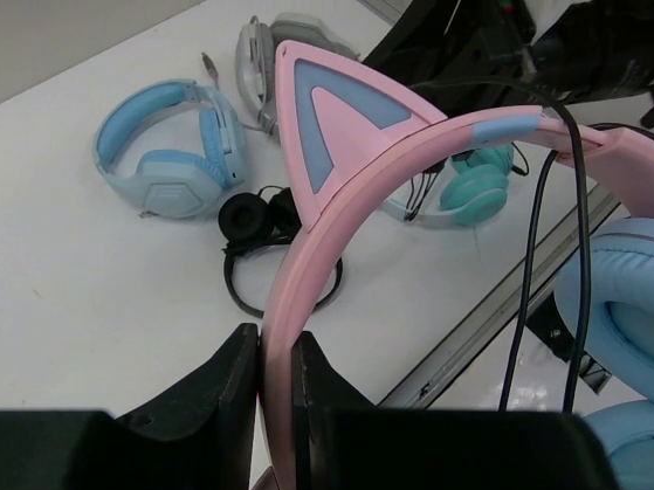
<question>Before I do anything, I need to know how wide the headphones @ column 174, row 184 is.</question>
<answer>18.3cm</answer>
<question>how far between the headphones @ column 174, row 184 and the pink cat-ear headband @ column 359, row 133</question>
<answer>45.2cm</answer>
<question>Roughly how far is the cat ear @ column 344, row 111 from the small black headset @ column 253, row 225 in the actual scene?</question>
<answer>44.9cm</answer>
